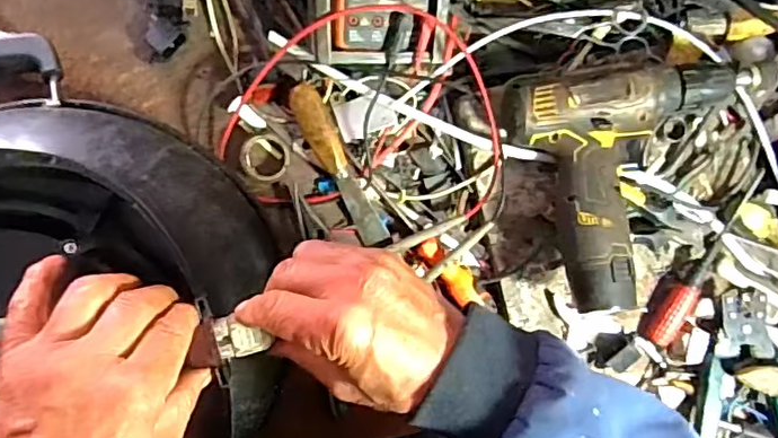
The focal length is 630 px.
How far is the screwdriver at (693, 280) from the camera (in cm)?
55.1
